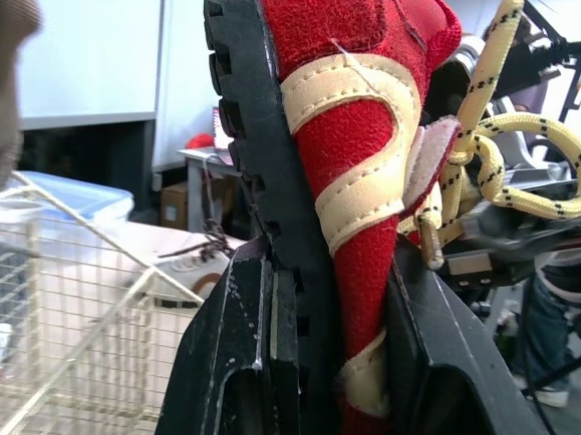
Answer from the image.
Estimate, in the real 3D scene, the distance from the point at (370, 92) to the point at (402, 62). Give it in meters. That's roughly 0.011 m.
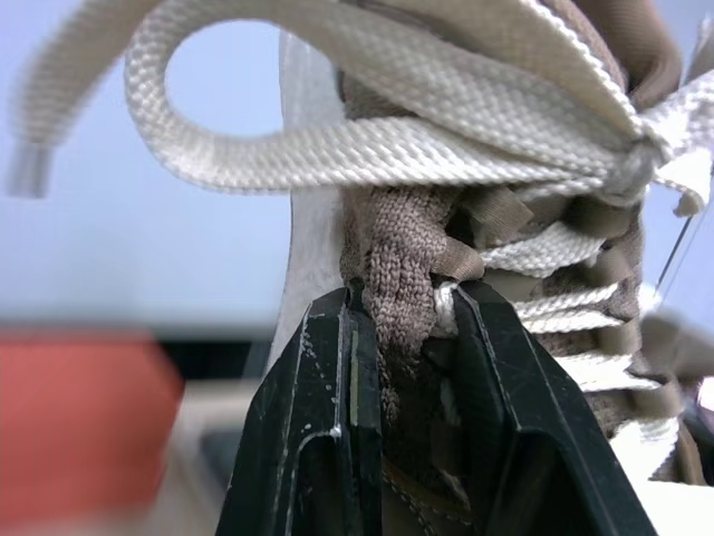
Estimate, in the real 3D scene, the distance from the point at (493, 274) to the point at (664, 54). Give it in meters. That's roughly 0.052 m.
